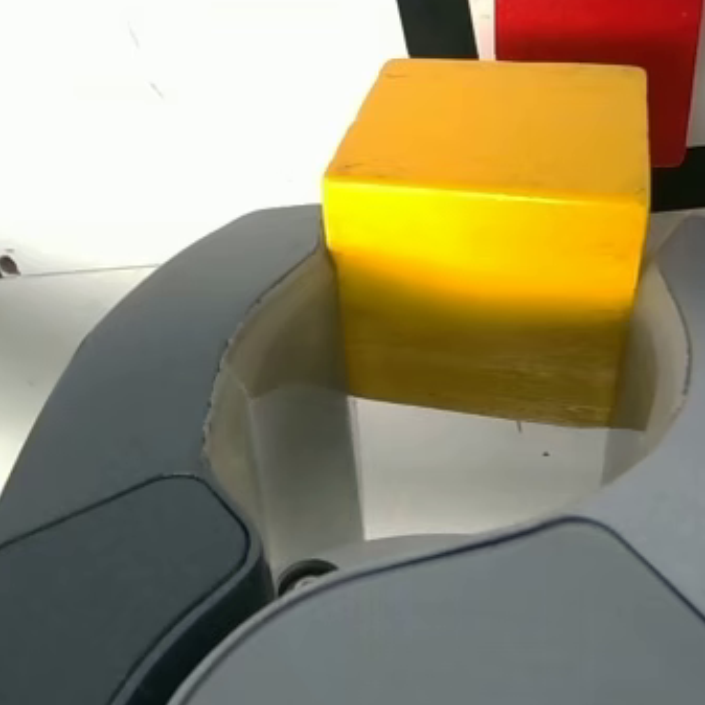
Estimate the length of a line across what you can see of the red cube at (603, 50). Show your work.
Physical size: about 3.8 cm
Edge pixels: (496, 50), (695, 50)
Size in the image = 695 - 496 = 199 px
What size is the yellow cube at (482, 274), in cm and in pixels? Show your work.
Physical size: about 5.2 cm
Edge pixels: (477, 414), (492, 62)
Size in the image = sqrt((492 - 477)^2 + (414 - 62)^2) = 352 px
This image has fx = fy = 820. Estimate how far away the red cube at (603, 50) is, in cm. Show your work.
Depth = focal length * physical size / size in the image = 820 * 3.8 / 199 = 15.7 cm
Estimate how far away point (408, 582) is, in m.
0.060
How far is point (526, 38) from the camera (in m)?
0.165
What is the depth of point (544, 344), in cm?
10.5
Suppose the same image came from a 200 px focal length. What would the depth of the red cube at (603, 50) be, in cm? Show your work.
Depth = focal length * physical size / size in the image = 200 * 3.8 / 199 = 3.8 cm
